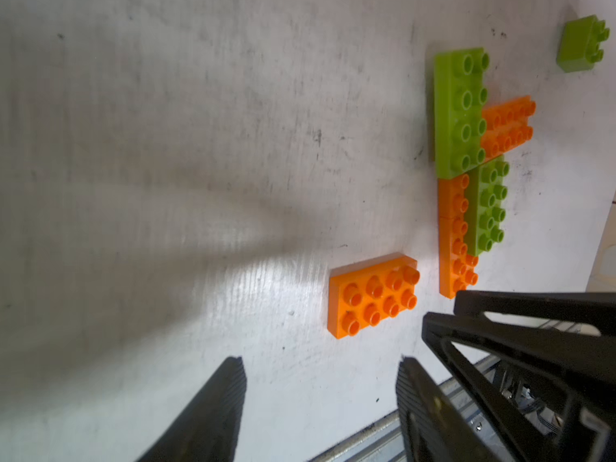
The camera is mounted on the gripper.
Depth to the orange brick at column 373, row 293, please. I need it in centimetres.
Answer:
15.5 cm
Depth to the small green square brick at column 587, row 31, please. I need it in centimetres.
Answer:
22.5 cm
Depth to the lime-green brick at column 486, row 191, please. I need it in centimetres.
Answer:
18.3 cm
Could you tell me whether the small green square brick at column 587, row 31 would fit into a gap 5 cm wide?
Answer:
yes
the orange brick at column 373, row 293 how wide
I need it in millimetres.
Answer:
33 mm
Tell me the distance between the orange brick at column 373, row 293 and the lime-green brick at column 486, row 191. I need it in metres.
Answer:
0.104 m
